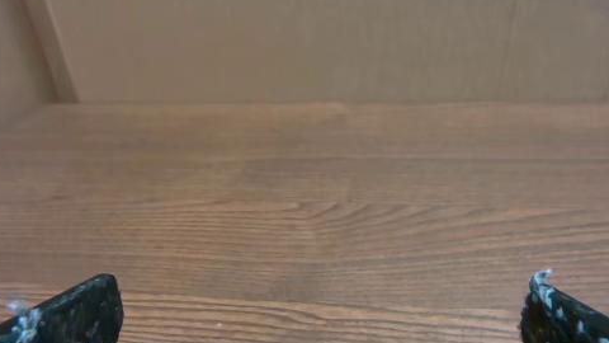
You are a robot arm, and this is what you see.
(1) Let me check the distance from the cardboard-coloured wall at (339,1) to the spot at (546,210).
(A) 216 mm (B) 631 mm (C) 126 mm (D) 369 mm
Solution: D
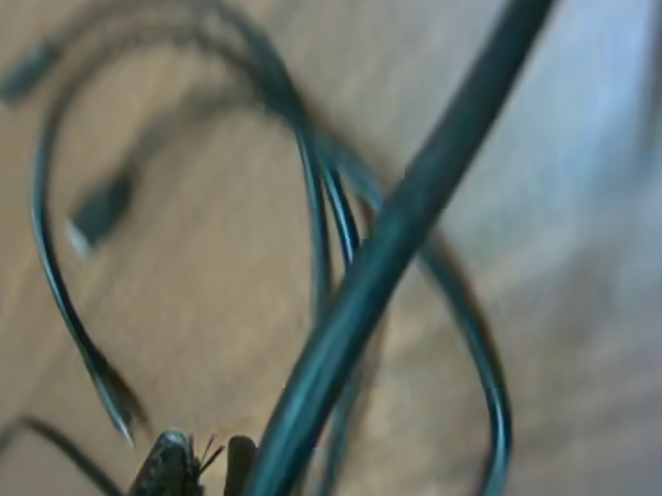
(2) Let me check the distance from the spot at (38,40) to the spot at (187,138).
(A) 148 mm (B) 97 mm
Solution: B
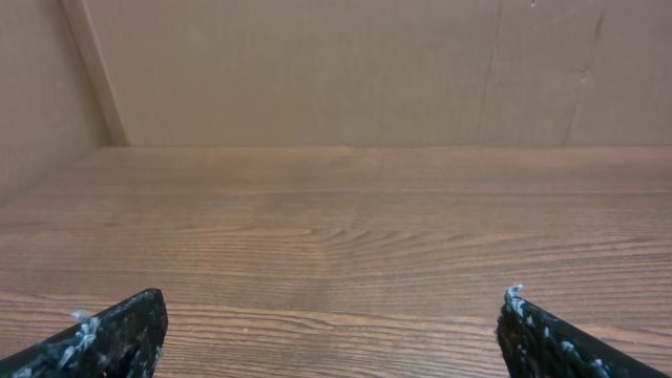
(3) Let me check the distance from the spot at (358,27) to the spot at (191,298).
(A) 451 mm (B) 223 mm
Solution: A
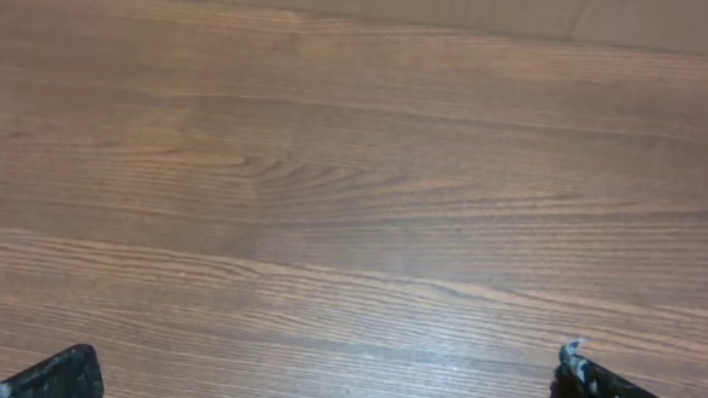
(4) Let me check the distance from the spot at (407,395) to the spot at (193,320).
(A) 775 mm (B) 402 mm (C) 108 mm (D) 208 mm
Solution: D
